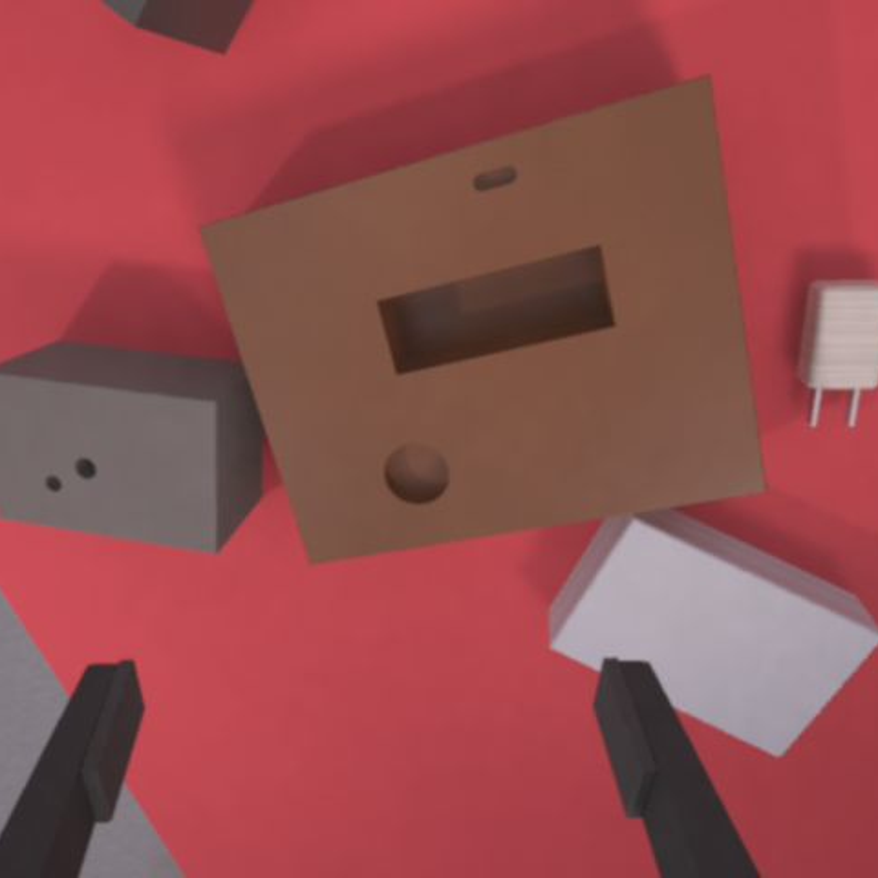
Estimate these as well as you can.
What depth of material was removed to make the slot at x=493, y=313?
0.03 m

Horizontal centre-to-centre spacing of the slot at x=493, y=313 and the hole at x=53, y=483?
0.18 m

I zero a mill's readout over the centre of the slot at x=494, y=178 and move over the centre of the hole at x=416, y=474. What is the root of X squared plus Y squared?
0.11 m

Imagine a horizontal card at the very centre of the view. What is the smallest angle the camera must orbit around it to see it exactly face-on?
21 deg

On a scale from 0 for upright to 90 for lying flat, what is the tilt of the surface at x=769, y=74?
90 deg

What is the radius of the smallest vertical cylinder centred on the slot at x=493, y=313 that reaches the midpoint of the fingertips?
0.03 m

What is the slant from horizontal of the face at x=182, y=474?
0 deg

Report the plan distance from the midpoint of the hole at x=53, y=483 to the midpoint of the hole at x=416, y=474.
0.14 m

